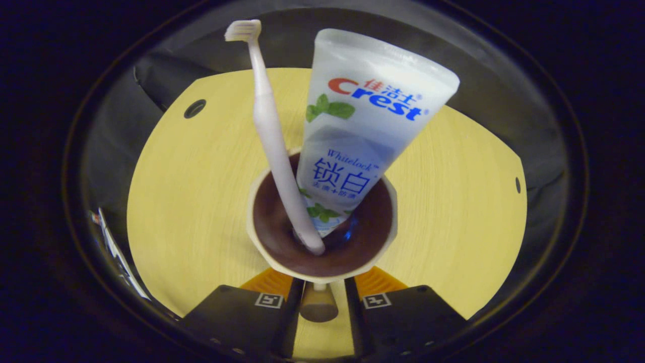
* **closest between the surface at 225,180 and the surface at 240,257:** the surface at 240,257
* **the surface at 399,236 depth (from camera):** 17.9 centimetres
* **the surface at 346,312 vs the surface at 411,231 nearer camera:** the surface at 346,312
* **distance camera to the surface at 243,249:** 16.4 centimetres
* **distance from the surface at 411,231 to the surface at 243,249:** 20.1 centimetres
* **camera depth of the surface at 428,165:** 19.9 centimetres
